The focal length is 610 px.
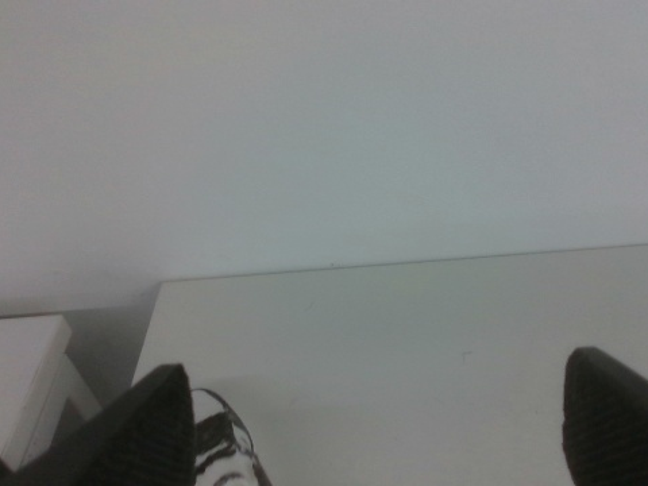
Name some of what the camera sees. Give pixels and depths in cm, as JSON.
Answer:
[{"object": "white ledge", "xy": [0, 385], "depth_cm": 56.9}, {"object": "shoe", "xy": [227, 451], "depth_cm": 40.1}]

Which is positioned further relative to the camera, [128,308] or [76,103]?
[128,308]

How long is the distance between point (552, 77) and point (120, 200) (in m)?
0.395

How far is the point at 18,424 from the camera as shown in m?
0.530

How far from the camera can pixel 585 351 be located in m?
0.109

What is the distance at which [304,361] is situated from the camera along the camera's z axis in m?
0.543

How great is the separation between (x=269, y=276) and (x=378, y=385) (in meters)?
0.183

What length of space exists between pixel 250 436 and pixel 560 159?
0.350 meters

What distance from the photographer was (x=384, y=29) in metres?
0.462

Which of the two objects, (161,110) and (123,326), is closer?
(161,110)

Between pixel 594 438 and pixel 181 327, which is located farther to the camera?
pixel 181 327

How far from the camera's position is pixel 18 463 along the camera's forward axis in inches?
20.22

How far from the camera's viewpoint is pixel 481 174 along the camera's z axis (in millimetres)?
544

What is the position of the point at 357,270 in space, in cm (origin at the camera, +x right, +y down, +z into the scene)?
(3.4, 2.8, 62.5)

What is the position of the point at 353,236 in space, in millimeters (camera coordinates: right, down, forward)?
(28, -6, 595)

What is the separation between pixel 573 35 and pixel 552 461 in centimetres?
32.0

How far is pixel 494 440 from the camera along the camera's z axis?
0.456 meters

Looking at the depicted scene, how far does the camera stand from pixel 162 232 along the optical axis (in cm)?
60.4
